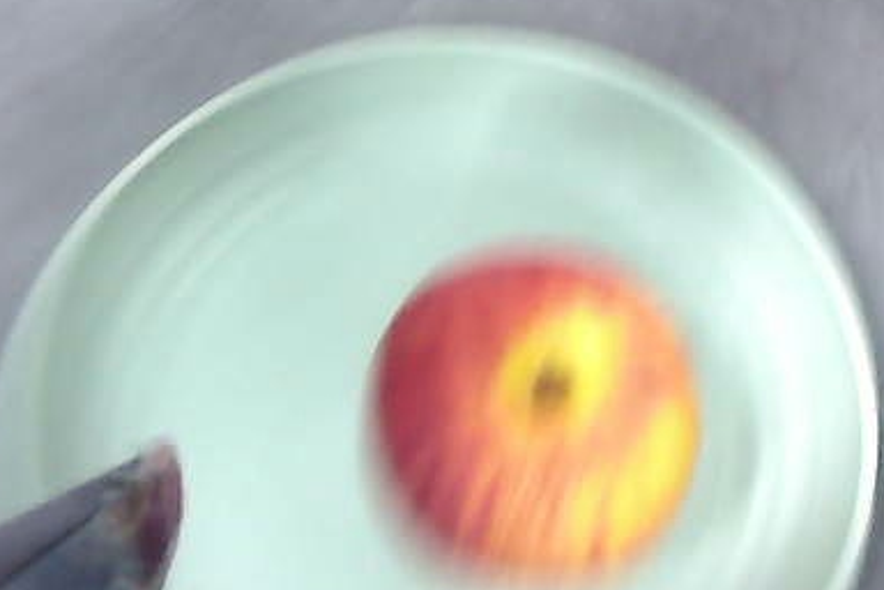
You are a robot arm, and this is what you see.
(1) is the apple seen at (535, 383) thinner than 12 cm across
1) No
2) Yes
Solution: 2
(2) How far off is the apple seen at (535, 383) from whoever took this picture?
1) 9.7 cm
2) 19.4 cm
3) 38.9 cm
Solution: 2
